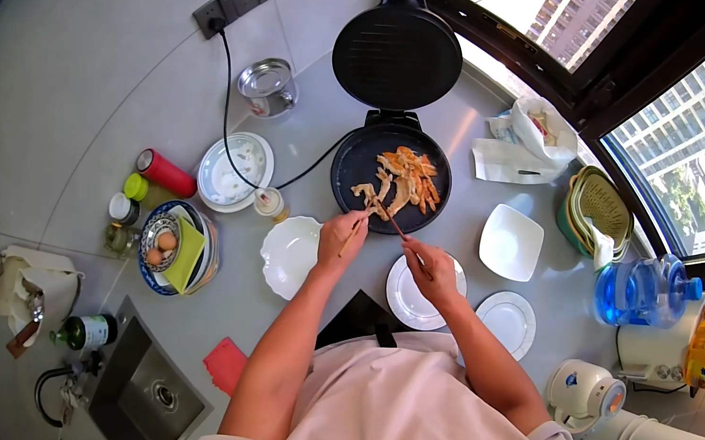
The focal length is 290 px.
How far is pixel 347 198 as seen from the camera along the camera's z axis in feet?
2.212

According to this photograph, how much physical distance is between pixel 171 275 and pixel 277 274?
0.857 feet

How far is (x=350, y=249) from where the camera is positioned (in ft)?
1.690

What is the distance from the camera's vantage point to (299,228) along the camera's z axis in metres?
0.663

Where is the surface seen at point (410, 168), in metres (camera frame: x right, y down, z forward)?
(0.137, -0.122, 0.674)

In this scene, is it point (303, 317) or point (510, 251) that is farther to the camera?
point (510, 251)

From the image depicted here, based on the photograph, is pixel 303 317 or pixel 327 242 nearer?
pixel 303 317

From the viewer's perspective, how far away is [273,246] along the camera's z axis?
2.120 feet

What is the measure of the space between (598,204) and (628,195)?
119 mm

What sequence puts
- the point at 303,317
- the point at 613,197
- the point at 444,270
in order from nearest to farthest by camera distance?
the point at 303,317, the point at 444,270, the point at 613,197

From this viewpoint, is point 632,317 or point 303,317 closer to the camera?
point 303,317

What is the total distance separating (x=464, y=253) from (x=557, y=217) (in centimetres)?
31.4

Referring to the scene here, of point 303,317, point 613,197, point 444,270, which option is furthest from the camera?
point 613,197

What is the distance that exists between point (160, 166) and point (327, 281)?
476mm

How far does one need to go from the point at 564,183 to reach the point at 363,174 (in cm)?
60.9

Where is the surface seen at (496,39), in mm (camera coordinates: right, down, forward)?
(399, -532, 642)

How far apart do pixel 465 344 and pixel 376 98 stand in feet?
1.855

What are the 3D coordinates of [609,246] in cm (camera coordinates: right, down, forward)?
(60.9, 4.9, 48.7)

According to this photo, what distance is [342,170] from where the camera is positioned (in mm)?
693

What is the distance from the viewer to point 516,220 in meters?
0.613

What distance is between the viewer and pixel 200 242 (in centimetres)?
57.2

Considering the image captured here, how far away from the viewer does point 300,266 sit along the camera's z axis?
0.644 metres

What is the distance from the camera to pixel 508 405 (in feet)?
1.097
